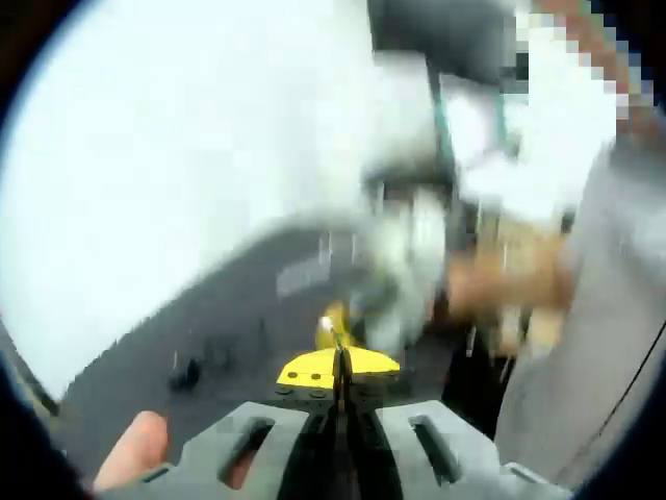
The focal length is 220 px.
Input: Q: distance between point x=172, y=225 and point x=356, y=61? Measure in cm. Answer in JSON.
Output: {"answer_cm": 155.4}
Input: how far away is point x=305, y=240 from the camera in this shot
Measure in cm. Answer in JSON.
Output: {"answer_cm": 91.4}
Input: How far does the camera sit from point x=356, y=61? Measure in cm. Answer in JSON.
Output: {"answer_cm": 114.5}
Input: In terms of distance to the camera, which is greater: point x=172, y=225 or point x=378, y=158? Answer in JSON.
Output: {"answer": "point x=378, y=158"}
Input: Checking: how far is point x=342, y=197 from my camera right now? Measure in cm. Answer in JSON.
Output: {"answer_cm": 122.9}
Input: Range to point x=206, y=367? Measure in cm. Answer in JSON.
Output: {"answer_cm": 32.5}
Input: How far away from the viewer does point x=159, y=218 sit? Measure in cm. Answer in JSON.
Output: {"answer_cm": 47.3}
